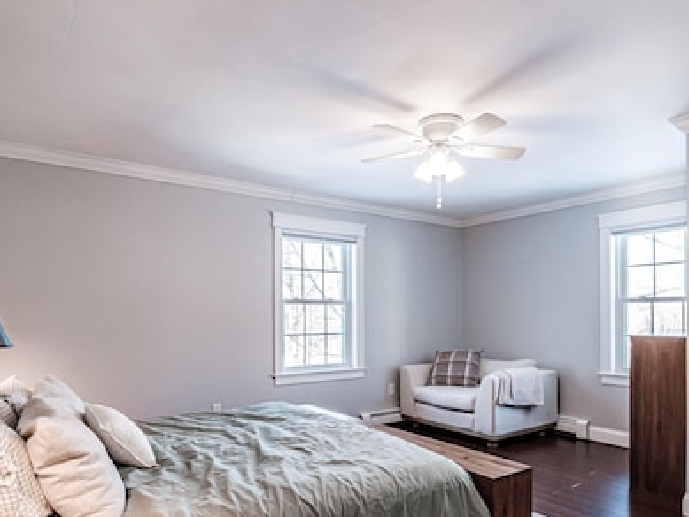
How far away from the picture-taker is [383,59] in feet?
8.44

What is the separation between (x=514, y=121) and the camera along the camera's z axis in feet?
11.1

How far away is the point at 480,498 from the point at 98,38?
2774mm

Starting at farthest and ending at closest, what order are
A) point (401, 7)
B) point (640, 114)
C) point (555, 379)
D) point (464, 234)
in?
point (464, 234), point (555, 379), point (640, 114), point (401, 7)

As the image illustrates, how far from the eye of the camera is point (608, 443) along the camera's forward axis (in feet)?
16.2

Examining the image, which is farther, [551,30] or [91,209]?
[91,209]

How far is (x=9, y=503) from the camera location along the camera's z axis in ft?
5.10

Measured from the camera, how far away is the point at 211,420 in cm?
326

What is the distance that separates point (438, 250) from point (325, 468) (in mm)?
4523

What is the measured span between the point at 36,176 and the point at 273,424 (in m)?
2.58

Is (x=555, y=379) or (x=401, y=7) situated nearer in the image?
(x=401, y=7)

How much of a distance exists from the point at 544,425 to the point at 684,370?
222cm

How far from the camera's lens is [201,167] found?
4.38 meters

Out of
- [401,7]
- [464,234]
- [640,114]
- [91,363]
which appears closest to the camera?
[401,7]

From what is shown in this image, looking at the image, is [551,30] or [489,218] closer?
[551,30]

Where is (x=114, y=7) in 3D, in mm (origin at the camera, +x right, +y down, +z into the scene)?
(-925, -996, 2183)

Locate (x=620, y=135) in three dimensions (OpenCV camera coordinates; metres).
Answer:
(1.89, -0.83, 3.63)

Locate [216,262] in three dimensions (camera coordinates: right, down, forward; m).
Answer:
(-1.15, 0.05, 4.70)

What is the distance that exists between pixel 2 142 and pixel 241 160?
5.43 feet

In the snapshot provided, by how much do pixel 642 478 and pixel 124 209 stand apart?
4.36 m

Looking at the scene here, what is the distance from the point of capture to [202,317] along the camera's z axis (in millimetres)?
4554

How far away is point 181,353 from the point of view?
4396mm

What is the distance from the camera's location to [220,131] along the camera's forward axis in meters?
3.56
